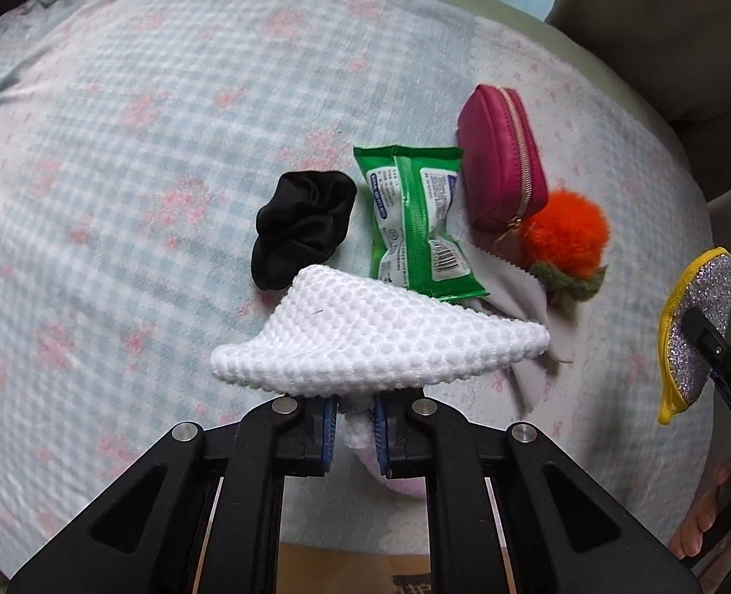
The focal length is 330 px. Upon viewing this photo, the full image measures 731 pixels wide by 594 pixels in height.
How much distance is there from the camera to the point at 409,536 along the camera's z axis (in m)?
0.197

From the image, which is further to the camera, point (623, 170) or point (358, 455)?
point (623, 170)

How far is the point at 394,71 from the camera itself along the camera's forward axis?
239 millimetres

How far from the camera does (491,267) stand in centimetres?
21.5

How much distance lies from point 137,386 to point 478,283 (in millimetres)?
240

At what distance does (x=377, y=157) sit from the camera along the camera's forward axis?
0.198 metres

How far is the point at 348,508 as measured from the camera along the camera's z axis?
194 millimetres

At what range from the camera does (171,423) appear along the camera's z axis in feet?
0.589

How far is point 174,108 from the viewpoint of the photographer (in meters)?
0.201

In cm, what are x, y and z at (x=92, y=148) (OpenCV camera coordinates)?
(-23.7, -12.1, 18.4)

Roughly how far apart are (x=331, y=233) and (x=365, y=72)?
0.171 meters

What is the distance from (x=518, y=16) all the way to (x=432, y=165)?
368 mm

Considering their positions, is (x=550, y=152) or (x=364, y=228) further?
(x=550, y=152)

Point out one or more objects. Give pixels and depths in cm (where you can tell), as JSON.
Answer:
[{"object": "grey cloth", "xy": [524, 298], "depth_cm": 21.0}, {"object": "black scrunchie", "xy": [302, 229], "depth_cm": 17.1}, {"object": "white waffle-weave cloth", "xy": [365, 340], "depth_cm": 8.2}, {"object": "orange pompom", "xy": [566, 235], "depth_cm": 19.0}, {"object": "cardboard box", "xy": [355, 583]}, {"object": "green wipes pack", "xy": [418, 224], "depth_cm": 18.1}]

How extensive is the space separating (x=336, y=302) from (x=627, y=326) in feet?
1.035

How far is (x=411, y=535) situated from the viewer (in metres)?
0.197

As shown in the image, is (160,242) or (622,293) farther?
(622,293)

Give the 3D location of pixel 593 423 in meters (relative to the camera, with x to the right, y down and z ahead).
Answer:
(0.209, 0.123, 0.230)
